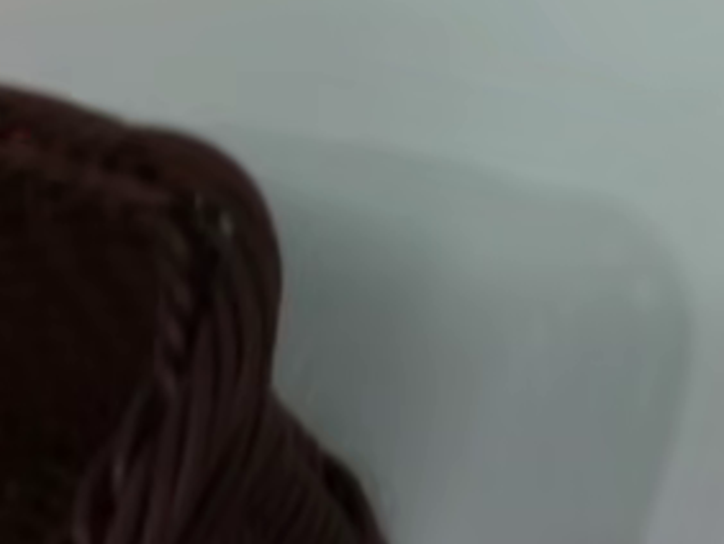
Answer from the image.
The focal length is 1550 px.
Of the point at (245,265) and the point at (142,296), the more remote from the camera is the point at (142,296).
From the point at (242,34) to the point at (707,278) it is 0.161 m.
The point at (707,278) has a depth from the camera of 0.281 m.
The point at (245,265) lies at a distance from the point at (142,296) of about 0.057 m.
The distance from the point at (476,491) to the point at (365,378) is 0.040 m.
